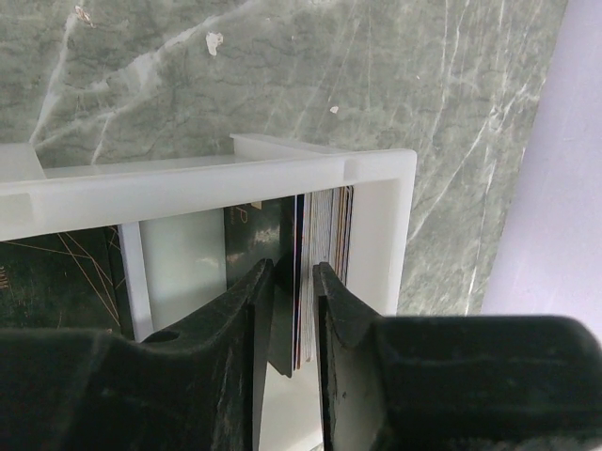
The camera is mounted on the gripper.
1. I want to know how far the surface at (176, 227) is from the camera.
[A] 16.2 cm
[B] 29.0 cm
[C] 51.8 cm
[A]
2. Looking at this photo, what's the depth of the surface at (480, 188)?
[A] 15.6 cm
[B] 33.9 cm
[B]
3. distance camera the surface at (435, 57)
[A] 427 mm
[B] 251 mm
[B]
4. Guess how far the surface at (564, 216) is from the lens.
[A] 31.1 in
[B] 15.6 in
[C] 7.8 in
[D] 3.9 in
[B]
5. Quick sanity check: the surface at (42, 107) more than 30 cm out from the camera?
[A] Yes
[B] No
[B]
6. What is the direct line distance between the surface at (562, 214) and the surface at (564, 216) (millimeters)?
3 mm.
